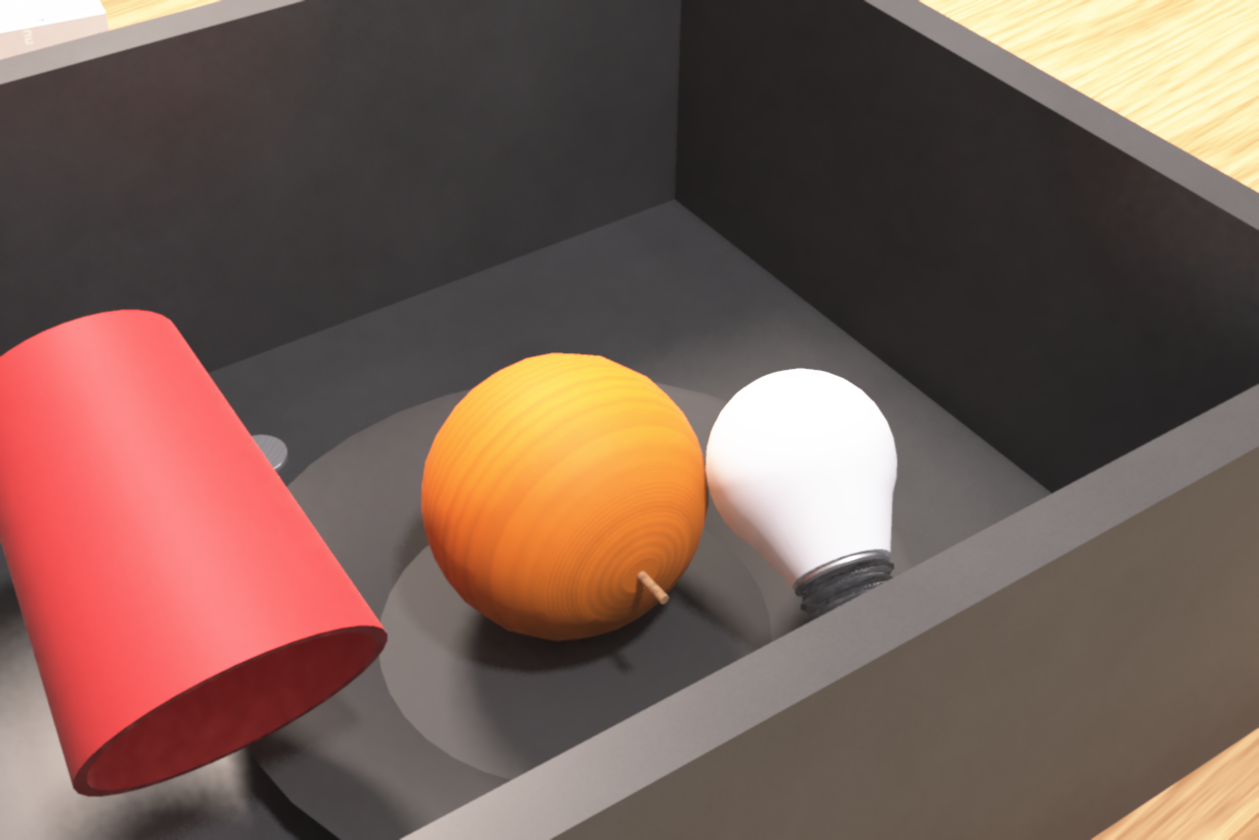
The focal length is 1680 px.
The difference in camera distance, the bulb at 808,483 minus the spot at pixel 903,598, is 10.0 centimeters.
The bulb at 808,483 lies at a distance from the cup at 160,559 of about 15.3 centimeters.
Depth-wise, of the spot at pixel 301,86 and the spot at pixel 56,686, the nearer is the spot at pixel 56,686.
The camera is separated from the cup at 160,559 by 35.2 centimeters.
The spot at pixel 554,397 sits 41.3 centimeters from the camera.
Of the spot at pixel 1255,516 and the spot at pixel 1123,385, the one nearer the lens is the spot at pixel 1255,516.
